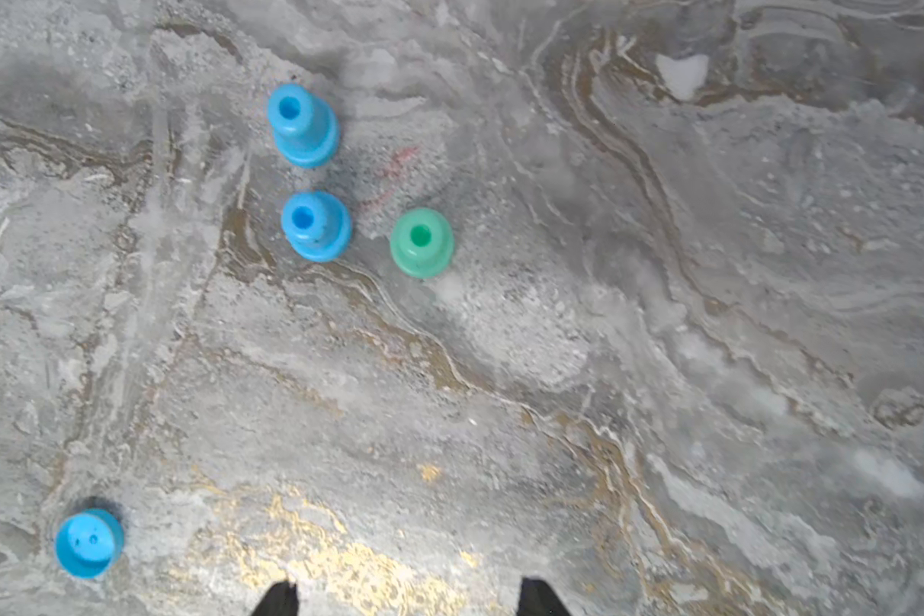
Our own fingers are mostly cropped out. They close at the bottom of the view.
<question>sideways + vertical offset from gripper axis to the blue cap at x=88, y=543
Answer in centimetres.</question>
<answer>Move the gripper 14.4 centimetres left and 9.4 centimetres down.</answer>
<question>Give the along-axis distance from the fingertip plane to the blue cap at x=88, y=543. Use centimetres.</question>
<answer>I'd say 9.7 centimetres.</answer>
